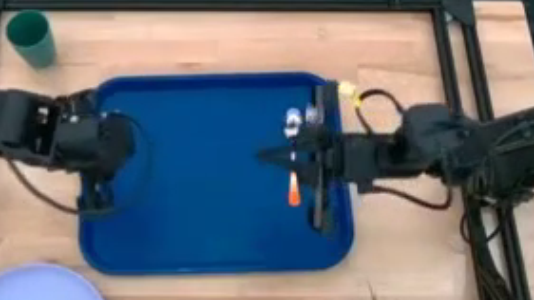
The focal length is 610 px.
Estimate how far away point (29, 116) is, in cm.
70.7
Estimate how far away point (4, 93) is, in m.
0.704
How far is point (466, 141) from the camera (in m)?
0.727
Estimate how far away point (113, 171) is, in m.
0.860
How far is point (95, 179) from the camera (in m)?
0.855
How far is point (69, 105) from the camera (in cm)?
87.5
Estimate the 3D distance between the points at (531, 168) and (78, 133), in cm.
63.2
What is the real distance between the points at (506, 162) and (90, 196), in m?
0.601
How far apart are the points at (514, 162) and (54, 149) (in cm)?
65.2
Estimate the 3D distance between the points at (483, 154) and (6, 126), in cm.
55.7
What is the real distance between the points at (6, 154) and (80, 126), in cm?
9.0
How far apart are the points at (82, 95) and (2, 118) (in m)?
0.187
